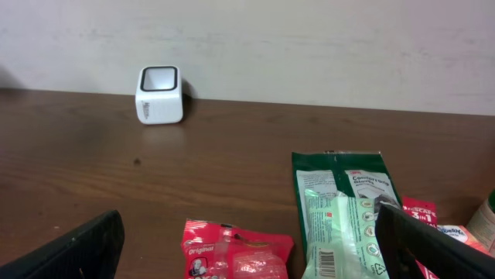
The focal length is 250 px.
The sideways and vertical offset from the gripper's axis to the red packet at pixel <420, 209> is 19.2 cm right and 11.4 cm down.
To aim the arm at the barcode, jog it 7.6 cm right and 12.7 cm down.
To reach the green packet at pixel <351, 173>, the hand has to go right.
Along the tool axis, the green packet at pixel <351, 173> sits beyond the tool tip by 23.3 cm.
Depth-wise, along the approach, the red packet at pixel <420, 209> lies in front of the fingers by 14.6 cm.
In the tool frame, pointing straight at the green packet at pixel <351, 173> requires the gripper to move down.
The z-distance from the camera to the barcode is 23.7 cm.
